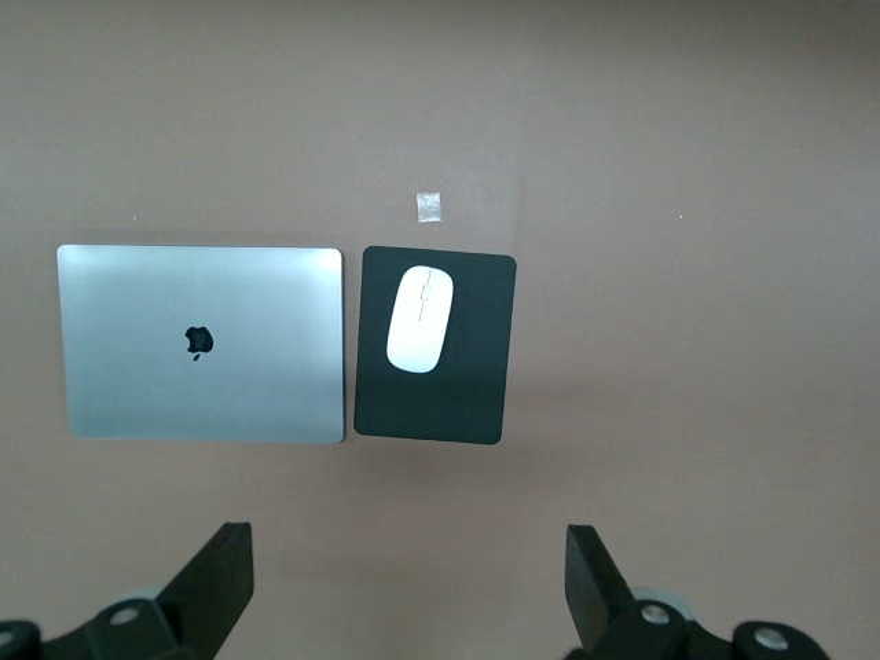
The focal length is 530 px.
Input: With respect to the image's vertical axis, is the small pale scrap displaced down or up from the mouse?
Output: up
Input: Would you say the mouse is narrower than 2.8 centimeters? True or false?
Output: false
